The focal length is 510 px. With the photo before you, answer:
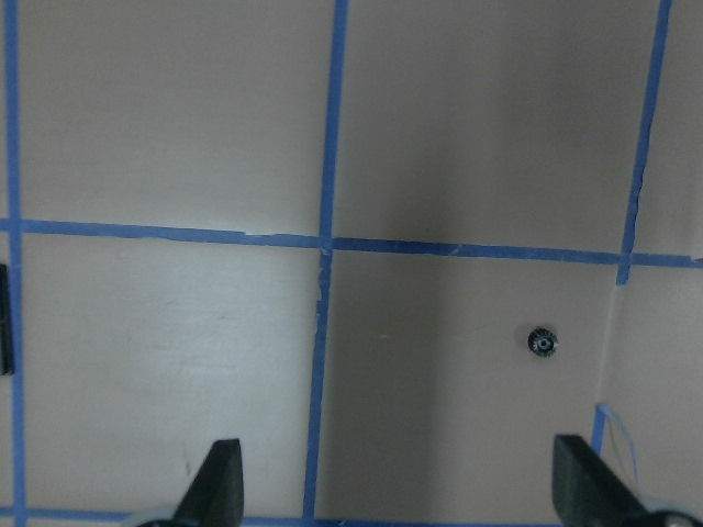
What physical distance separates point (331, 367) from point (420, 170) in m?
0.174

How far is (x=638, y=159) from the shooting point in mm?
400

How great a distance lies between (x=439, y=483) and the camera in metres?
0.437

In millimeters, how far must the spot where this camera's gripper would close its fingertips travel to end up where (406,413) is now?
276

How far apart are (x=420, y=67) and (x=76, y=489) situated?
17.39 inches

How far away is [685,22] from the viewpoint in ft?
1.265

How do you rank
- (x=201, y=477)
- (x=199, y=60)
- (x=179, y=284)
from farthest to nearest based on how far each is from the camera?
(x=179, y=284)
(x=199, y=60)
(x=201, y=477)

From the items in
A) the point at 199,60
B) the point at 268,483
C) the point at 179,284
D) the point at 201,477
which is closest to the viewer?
the point at 201,477

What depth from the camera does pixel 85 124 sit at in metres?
0.382

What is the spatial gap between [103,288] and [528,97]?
0.362 m

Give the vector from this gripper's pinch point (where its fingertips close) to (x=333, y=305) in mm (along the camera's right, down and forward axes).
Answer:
(-29, -25, 250)

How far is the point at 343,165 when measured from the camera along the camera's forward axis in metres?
0.393

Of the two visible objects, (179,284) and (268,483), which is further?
(268,483)

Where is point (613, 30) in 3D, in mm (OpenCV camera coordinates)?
(196, -179, 385)

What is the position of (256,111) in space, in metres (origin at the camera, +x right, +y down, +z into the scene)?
(-0.074, -0.116, 0.384)

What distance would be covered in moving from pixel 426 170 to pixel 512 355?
168mm

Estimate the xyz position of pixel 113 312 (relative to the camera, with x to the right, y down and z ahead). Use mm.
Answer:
(-191, 37, 404)

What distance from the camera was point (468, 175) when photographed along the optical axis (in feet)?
1.304

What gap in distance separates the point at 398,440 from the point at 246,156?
0.864 feet

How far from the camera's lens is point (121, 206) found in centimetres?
39.2

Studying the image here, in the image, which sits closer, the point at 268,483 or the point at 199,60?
the point at 199,60

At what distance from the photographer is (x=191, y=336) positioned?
40.9 centimetres

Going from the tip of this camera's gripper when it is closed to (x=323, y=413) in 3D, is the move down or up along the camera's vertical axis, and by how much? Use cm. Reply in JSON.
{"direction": "down", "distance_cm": 6.5}

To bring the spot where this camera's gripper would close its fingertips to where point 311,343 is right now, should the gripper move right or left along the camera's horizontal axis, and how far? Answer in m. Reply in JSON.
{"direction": "left", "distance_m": 0.047}

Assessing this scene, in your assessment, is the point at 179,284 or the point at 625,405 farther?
the point at 625,405

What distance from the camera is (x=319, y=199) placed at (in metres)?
0.396

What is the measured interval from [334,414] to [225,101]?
0.863 feet
